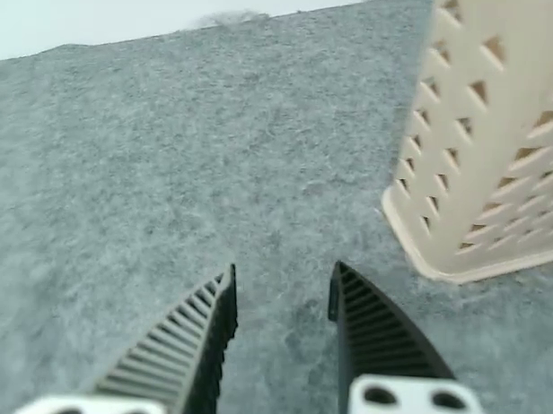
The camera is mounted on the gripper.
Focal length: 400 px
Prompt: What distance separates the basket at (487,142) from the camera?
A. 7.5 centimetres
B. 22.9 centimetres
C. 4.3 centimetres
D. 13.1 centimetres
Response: D. 13.1 centimetres

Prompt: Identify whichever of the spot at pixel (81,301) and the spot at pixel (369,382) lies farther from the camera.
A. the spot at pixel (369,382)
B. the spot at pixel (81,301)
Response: B. the spot at pixel (81,301)

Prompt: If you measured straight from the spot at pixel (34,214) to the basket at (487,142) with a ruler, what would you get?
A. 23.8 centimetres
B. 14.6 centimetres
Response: A. 23.8 centimetres

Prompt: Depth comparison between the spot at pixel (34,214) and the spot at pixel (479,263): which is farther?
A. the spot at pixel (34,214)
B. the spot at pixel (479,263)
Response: A. the spot at pixel (34,214)

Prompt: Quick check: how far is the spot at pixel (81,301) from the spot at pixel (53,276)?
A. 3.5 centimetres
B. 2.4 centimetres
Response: B. 2.4 centimetres

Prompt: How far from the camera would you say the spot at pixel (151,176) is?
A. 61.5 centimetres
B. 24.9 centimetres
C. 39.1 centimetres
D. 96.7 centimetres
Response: B. 24.9 centimetres

